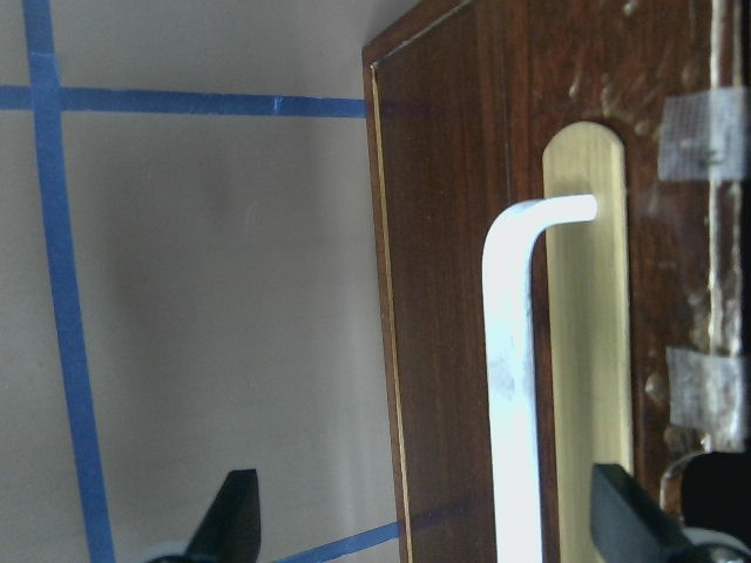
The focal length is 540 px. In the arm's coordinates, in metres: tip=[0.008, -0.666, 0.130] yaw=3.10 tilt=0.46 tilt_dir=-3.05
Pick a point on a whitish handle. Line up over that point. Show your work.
Whitish handle: at (513, 387)
Going straight down, the gripper lands at: (288, 383)
Gap right in the picture ~ 0.018 m
Gap up in the picture ~ 0.030 m
Picture right, in the arm's axes = (cos(yaw), sin(yaw)) = (cos(3.10), sin(3.10)) = (-0.999, 0.042)
Picture up, in the arm's axes = (-sin(yaw), cos(yaw)) = (-0.042, -0.999)
Move = gap right * picture right + gap up * picture up = 0.018 * (-0.999, 0.042) + 0.030 * (-0.042, -0.999) = (-0.019, -0.029) m
New position = tip + move = (0.008, -0.666) + (-0.019, -0.029) = (-0.011, -0.695) m
Length of the move = sqrt((-0.019)**2 + (-0.029)**2) = 0.035 m
Already lined up (within 0.02 m)? 0.035 >= 0.02, so no
